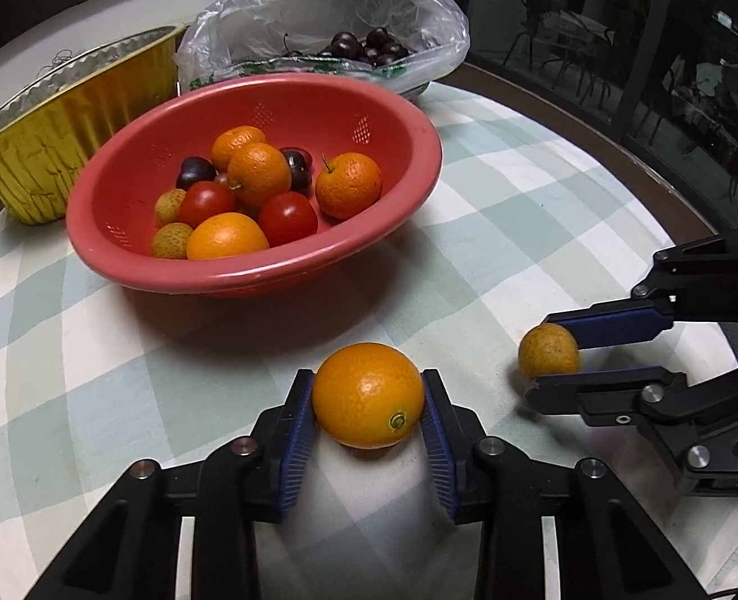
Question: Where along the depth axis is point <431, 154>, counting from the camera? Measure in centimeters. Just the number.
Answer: 14.8

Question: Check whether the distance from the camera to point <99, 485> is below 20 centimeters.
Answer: Yes.

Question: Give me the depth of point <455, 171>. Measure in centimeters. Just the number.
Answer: 24.4

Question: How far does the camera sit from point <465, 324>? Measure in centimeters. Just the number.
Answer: 16.3

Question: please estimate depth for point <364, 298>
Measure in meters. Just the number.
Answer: 0.168

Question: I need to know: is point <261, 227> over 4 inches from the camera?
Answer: Yes.

